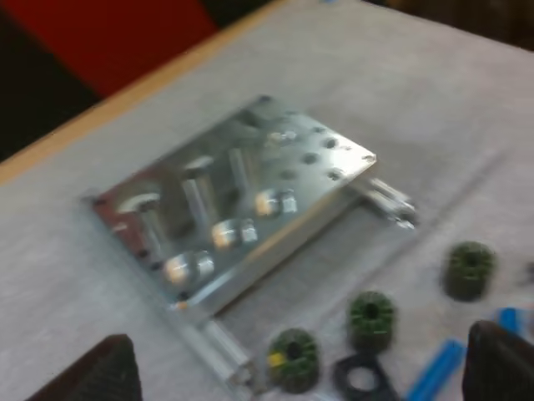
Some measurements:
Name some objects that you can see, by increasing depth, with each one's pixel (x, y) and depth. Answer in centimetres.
1. blue plastic rod: [431, 380]; 39.2 cm
2. dark green knurled knob: [293, 359]; 39.5 cm
3. dark green knurled knob: [371, 316]; 41.2 cm
4. blue plastic rod: [508, 317]; 41.6 cm
5. dark green knurled knob: [470, 269]; 42.5 cm
6. silver metal block: [204, 223]; 47.9 cm

